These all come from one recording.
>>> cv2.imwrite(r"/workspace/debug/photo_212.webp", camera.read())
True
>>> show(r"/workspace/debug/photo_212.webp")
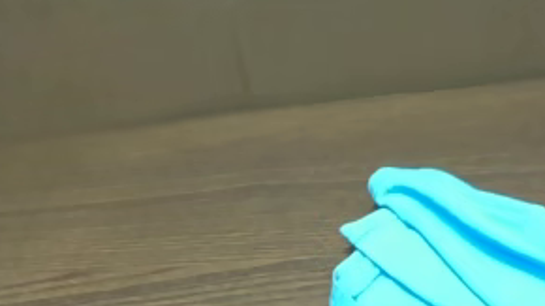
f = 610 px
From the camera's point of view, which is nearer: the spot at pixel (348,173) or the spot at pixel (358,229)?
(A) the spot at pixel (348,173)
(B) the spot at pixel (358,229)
(B) the spot at pixel (358,229)
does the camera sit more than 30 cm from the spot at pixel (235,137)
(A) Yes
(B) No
(A) Yes
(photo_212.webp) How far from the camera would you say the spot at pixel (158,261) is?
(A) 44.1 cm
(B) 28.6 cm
(A) 44.1 cm
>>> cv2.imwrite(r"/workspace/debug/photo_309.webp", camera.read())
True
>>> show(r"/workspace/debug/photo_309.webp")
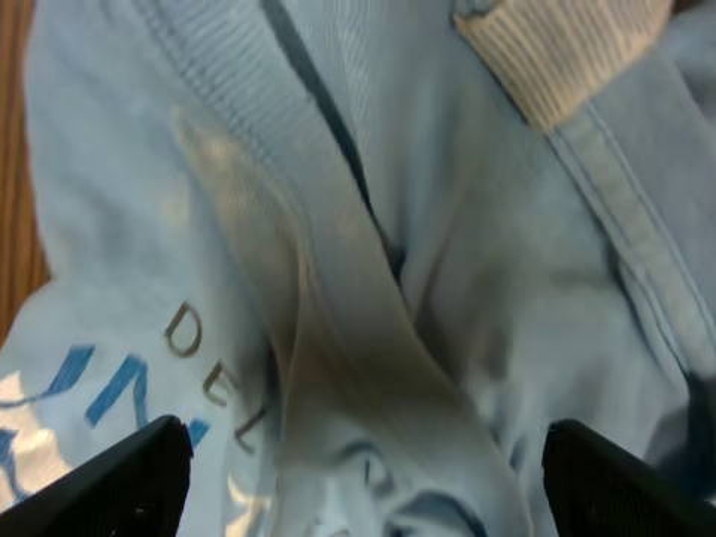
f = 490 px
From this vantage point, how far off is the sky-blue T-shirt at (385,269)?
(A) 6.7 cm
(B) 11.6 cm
(B) 11.6 cm
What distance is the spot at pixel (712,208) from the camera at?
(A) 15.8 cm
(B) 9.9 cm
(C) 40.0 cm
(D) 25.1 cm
(B) 9.9 cm
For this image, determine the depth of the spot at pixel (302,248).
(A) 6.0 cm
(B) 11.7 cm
(B) 11.7 cm
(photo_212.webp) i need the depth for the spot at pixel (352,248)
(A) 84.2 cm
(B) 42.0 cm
(B) 42.0 cm
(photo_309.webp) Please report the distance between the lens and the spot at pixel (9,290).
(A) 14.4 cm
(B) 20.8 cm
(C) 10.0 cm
(A) 14.4 cm
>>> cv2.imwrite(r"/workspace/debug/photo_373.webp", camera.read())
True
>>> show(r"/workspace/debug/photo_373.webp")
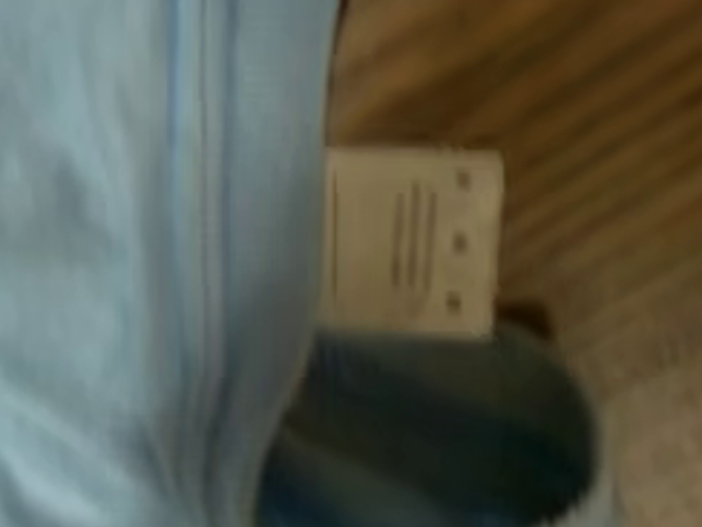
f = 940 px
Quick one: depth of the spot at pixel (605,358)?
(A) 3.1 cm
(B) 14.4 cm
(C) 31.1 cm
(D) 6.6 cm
(B) 14.4 cm
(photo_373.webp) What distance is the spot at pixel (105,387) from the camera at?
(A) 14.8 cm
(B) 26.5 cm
(A) 14.8 cm
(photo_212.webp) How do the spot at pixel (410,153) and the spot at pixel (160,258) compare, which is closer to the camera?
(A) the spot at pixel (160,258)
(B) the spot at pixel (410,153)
(A) the spot at pixel (160,258)
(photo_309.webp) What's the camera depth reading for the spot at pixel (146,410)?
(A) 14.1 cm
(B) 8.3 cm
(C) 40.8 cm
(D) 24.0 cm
(A) 14.1 cm
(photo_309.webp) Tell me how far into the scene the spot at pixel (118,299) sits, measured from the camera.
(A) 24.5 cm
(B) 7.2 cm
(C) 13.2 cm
(C) 13.2 cm
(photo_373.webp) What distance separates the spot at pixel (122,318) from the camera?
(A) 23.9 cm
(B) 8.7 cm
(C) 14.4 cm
(C) 14.4 cm
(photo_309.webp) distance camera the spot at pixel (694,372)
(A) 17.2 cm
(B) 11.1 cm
(B) 11.1 cm
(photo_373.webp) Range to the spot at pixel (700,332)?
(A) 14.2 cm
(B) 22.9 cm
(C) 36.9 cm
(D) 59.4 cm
(A) 14.2 cm
